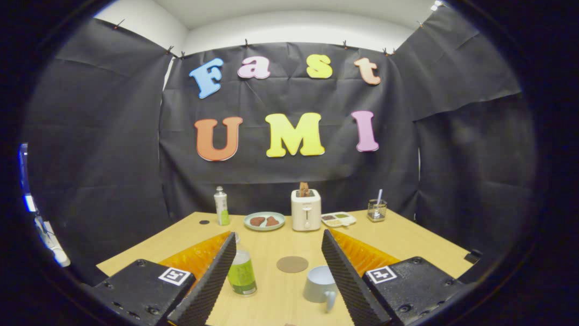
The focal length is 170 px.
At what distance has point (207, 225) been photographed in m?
0.736

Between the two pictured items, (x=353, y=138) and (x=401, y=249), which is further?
(x=353, y=138)

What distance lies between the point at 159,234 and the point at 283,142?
0.860 meters

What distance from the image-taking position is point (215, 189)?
98.0 centimetres

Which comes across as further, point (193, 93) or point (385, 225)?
point (193, 93)

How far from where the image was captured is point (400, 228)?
59.8 cm

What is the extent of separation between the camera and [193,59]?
3.175 feet

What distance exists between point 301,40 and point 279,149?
1.008 metres

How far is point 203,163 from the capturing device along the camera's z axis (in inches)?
38.65

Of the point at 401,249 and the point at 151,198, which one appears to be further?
the point at 151,198

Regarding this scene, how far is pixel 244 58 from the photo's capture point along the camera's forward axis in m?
1.012

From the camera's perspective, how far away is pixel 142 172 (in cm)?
75.9

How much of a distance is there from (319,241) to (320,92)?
976mm

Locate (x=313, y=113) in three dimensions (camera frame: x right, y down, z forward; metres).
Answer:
(0.151, -0.348, 1.033)

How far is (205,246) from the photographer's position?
0.337ft

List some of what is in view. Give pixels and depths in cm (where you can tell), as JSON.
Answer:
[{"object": "toaster", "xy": [305, 210], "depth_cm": 67.7}, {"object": "round brown coaster", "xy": [292, 264], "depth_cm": 43.4}, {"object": "wooden table", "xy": [416, 245]}, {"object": "glass", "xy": [377, 210]}, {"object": "plate", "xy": [264, 220], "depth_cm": 80.0}, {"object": "grey cup", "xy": [320, 284], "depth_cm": 24.4}]

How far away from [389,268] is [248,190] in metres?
0.984

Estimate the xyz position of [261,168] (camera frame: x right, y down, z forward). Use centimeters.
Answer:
(-16.1, 4.0, 100.4)
